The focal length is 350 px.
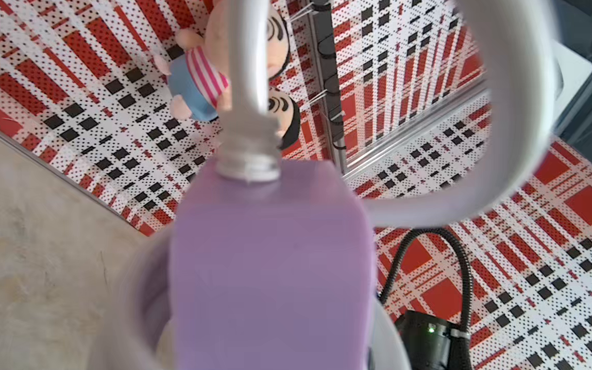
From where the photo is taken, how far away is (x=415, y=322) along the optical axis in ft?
1.36

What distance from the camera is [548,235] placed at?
0.81m

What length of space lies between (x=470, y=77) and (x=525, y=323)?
57.0 centimetres

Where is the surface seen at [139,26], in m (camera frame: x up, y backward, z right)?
(0.197, -0.451, -0.210)

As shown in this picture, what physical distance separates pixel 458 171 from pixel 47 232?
0.88 meters

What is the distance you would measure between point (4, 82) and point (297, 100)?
18.34 inches

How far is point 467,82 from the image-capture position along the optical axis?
0.97 metres

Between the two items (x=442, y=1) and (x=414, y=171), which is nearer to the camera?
(x=442, y=1)

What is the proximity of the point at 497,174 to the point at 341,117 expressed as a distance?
2.209ft

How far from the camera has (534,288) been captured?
76.8cm

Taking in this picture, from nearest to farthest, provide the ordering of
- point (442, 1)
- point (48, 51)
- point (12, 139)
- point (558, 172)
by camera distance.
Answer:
point (48, 51) → point (12, 139) → point (442, 1) → point (558, 172)

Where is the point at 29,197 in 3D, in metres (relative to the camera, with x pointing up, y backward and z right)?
(-0.014, -0.394, -0.325)

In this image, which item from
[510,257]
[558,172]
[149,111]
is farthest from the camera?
[558,172]

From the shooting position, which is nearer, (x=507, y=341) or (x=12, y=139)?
(x=12, y=139)

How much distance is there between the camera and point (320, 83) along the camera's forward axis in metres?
0.64

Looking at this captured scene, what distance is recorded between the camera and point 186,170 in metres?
0.69

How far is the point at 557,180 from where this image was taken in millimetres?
861

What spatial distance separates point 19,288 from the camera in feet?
1.02

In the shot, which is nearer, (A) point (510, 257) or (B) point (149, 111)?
(B) point (149, 111)

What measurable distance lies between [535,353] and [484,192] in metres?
0.83

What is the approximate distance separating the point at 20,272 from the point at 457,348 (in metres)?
0.47

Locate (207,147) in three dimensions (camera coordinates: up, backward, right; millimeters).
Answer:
(68, -674, -177)

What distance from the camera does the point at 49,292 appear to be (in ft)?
1.13
